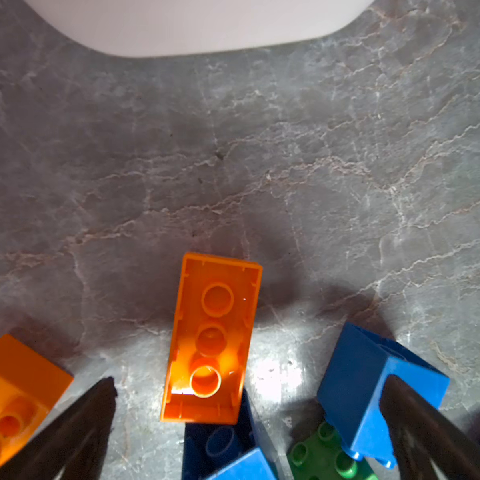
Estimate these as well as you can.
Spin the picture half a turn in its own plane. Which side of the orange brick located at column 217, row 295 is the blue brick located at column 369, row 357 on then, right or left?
left

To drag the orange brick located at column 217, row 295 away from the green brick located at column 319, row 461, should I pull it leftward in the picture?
yes

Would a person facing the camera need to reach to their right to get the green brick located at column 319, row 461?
no

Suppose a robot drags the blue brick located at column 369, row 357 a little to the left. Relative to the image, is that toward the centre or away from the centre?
toward the centre

